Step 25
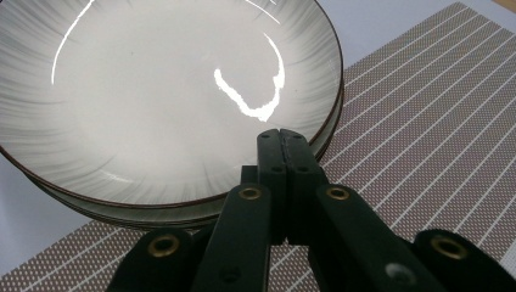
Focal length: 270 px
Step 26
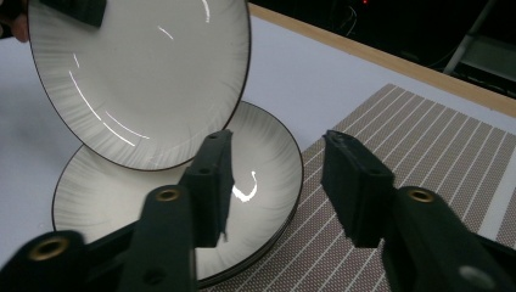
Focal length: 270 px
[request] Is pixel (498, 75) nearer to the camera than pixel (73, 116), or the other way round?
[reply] Pretty sure it's pixel (73, 116).
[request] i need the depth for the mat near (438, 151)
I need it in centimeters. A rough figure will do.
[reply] Around 27 centimeters.
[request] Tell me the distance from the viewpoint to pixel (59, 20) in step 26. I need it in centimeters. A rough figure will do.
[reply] 20 centimeters from the camera.
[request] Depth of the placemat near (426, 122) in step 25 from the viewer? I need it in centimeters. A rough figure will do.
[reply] The depth is 19 centimeters.
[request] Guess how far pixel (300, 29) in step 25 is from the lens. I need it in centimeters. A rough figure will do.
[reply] Approximately 17 centimeters.
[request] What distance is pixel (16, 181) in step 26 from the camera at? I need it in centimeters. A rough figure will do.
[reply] Around 23 centimeters.
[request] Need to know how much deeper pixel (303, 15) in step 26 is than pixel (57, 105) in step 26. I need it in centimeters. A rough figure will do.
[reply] It's 144 centimeters farther away.
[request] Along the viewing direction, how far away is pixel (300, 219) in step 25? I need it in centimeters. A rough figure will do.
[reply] About 8 centimeters.
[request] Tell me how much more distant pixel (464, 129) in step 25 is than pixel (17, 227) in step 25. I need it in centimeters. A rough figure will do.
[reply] Something like 6 centimeters.
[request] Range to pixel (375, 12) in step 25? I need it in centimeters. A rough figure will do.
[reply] Roughly 25 centimeters from the viewpoint.
